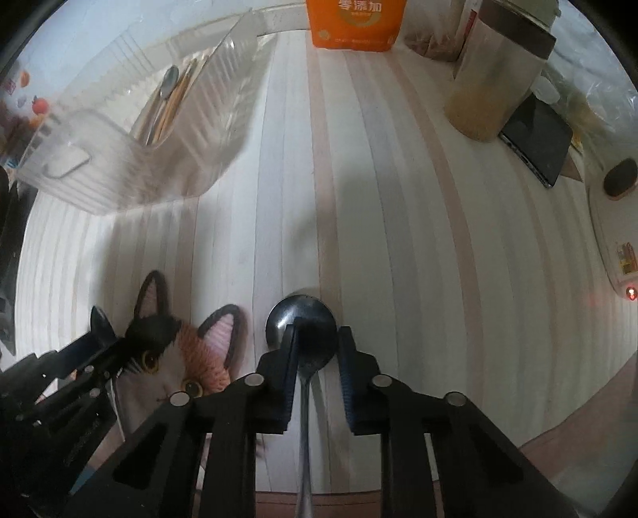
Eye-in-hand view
### Compute the depth of the spot at pixel (x=119, y=211) in camera coordinates.
A. 74 mm B. 159 mm
B.

### Guess how far the spot at pixel (x=416, y=233) is from the lens.
A. 136 mm B. 40 mm C. 90 mm D. 60 mm
A.

### please estimate depth for the spot at pixel (x=302, y=205)
A. 145 mm B. 300 mm C. 70 mm
A.

### How much further from the lens than the spot at pixel (x=427, y=389) is the spot at pixel (x=295, y=206)?
A. 28 mm B. 14 mm
A.

